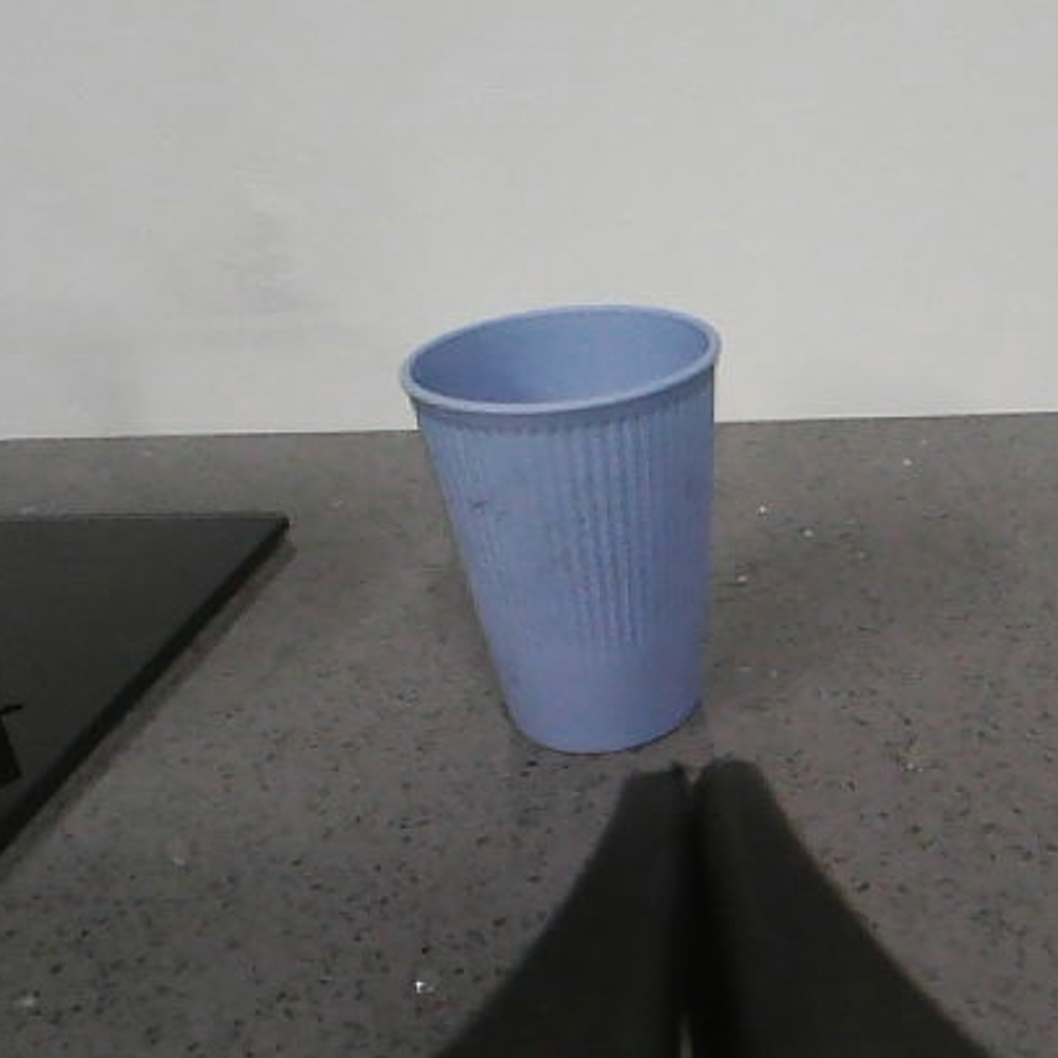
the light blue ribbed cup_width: 66mm
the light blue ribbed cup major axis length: 126mm
